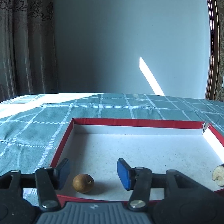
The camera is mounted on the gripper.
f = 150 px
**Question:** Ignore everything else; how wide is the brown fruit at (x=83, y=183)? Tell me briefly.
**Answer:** Probably around 2.8 centimetres.

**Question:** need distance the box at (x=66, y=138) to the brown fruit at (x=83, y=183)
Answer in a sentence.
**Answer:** It comes to 10.7 centimetres.

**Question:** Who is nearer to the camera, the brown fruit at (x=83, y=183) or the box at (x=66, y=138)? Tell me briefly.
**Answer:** the brown fruit

